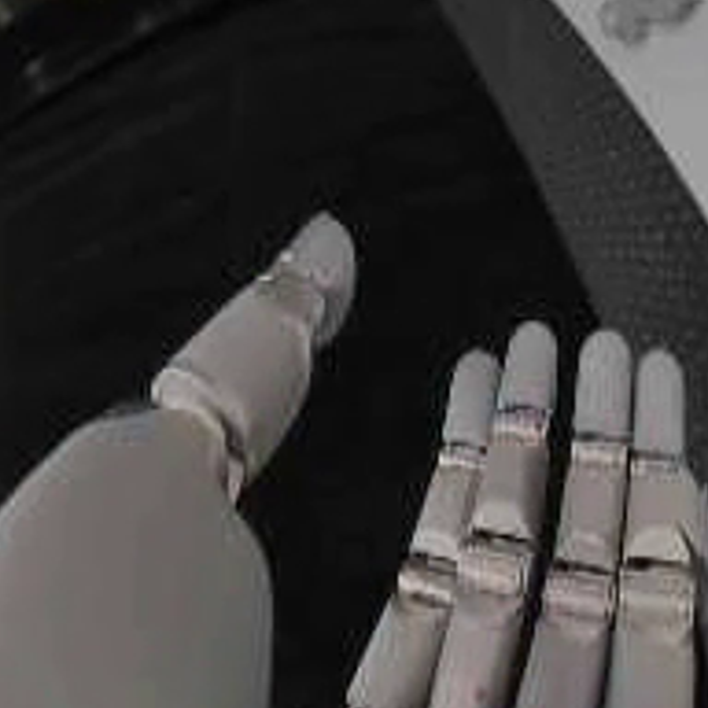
- larger camera distance the spot at (53, 223) or the spot at (278, 1): the spot at (278, 1)
- Distance (the spot at (215, 127), the spot at (60, 396)): 64 centimetres
- camera depth of the spot at (573, 149): 32 centimetres
- the spot at (60, 396) depth from viewpoint: 94 centimetres
- depth at the spot at (543, 123): 36 centimetres
